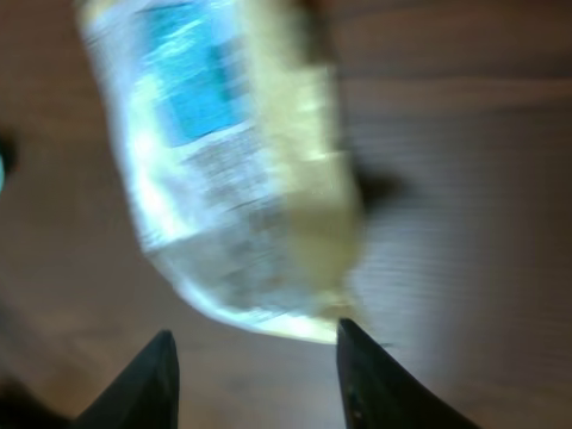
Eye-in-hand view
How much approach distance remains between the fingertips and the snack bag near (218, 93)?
Around 10.3 centimeters
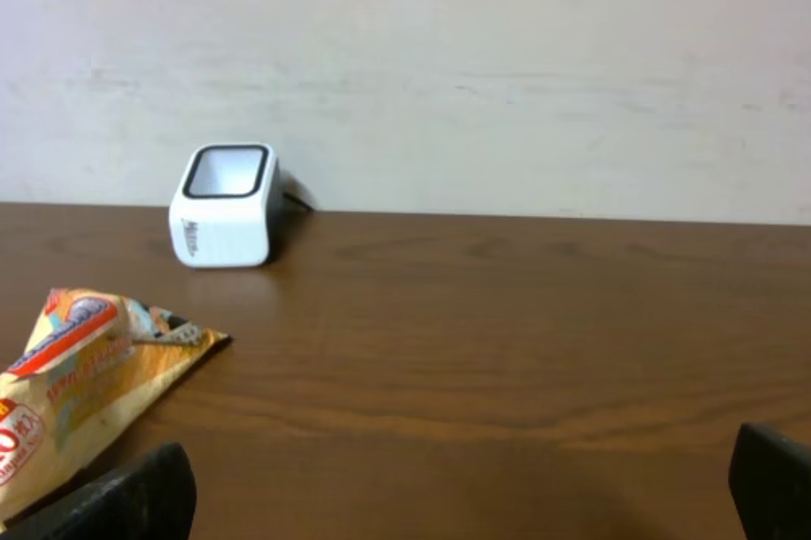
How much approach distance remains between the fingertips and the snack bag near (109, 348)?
Around 19.1 centimeters
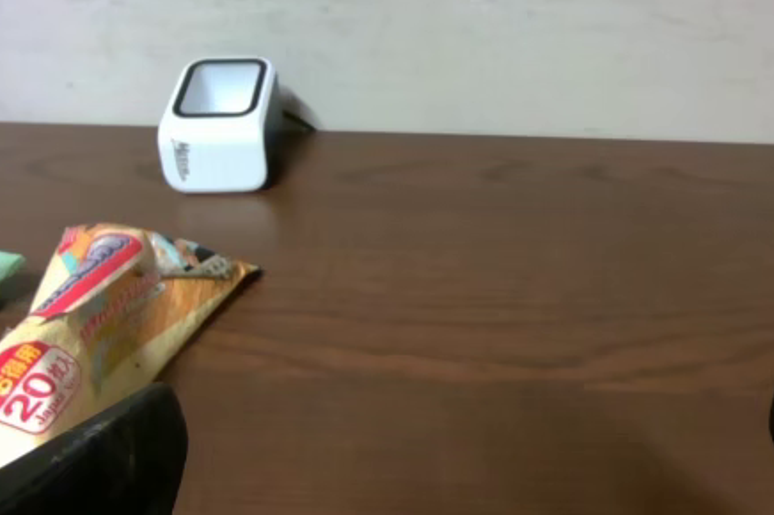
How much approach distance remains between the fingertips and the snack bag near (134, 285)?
Around 19.2 centimeters
